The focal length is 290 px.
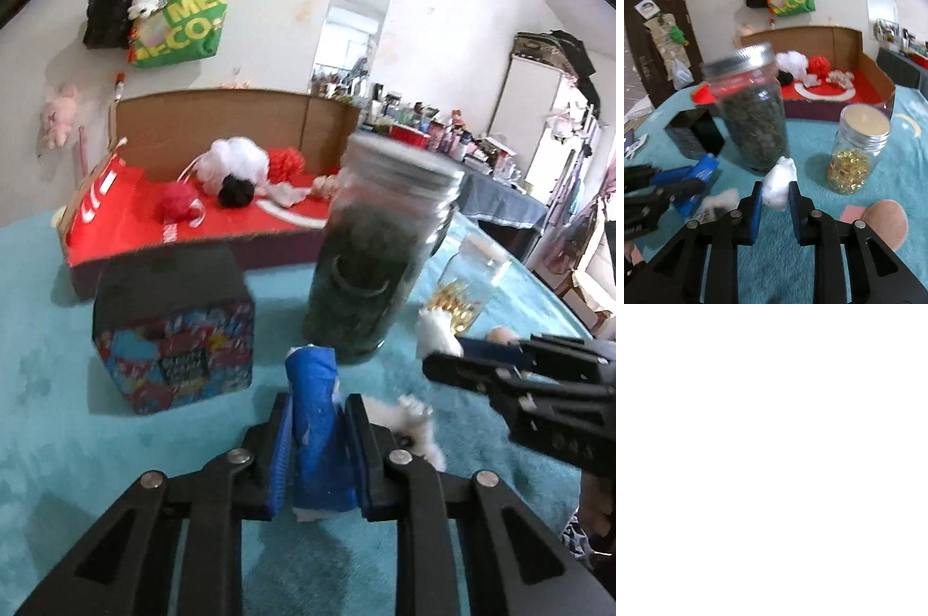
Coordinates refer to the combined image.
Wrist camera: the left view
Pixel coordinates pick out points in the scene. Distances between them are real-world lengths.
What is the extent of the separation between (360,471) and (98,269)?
0.201m

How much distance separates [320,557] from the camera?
0.093m

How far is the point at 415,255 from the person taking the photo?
131 mm

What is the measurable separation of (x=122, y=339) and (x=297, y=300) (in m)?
0.141

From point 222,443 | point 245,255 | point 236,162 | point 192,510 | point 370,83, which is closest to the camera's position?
point 192,510

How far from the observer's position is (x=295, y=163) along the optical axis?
36.2 centimetres

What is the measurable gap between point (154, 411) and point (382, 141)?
179mm

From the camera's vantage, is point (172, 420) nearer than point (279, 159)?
Yes

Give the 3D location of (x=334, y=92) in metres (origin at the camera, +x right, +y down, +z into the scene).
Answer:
(0.109, -1.018, 1.092)

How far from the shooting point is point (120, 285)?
0.345 ft

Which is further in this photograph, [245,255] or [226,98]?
[226,98]

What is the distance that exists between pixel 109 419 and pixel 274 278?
16.1 centimetres

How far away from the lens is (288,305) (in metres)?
0.213

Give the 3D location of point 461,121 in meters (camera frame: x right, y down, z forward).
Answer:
(0.891, -1.136, 1.292)

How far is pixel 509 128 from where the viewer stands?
1301 mm

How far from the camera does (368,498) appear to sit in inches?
2.48

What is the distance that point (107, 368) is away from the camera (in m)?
0.098
